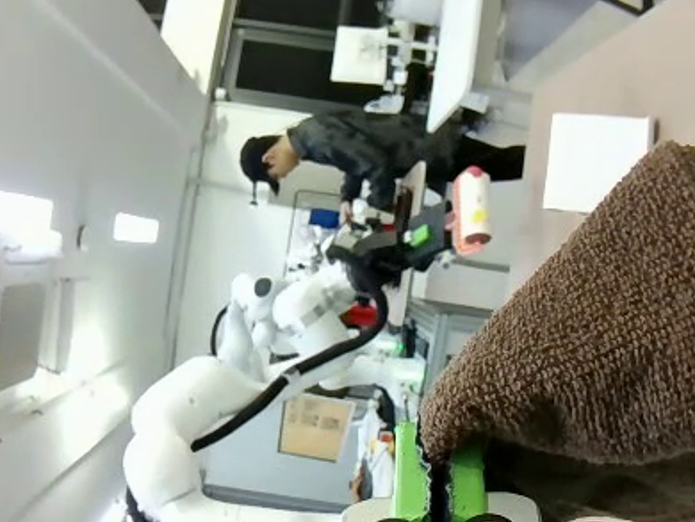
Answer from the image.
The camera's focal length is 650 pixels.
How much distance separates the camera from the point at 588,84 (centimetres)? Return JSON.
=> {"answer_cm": 82.5}
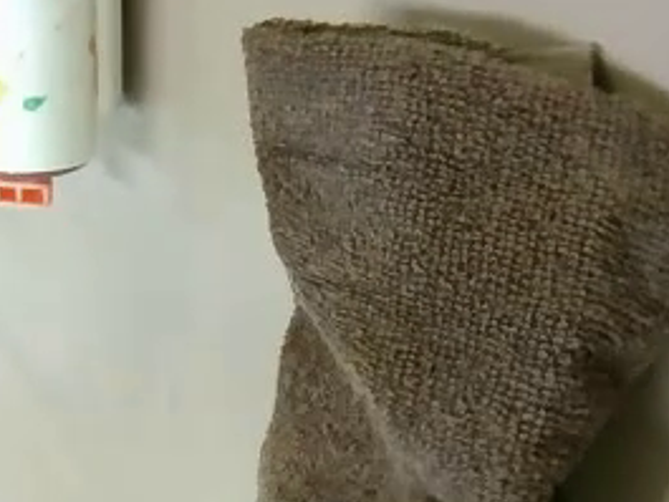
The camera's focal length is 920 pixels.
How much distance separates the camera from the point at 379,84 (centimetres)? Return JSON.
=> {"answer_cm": 16.0}
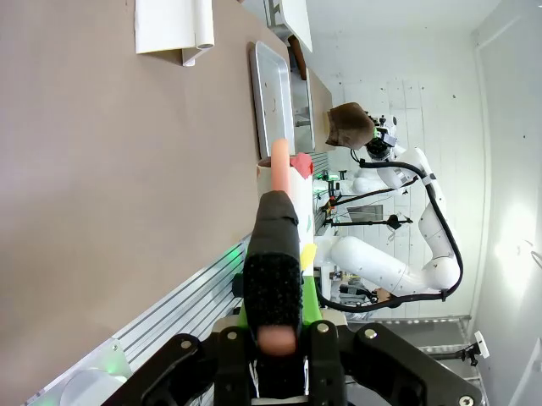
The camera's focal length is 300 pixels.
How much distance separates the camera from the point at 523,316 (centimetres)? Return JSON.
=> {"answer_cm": 229.8}
